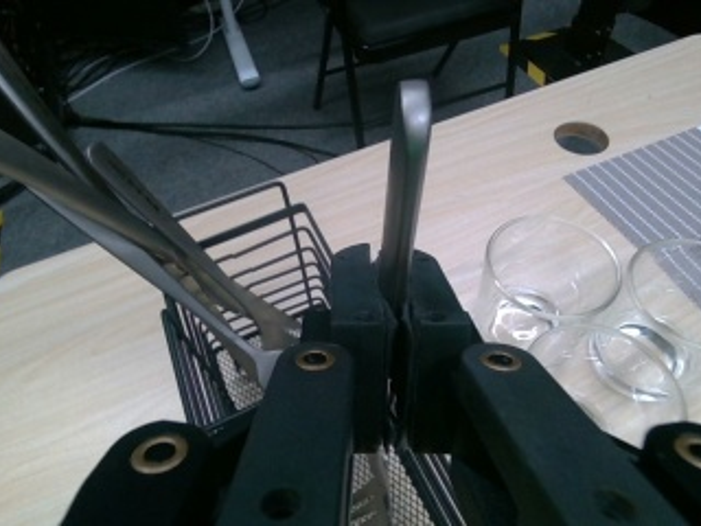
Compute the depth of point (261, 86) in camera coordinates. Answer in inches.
64.6 inches
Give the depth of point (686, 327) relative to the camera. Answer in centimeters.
31.5 centimeters
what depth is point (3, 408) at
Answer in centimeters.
32.8 centimeters
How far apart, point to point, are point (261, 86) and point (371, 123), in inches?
17.9 inches
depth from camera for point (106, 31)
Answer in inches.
70.7 inches
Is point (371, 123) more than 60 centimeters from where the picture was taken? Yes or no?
Yes
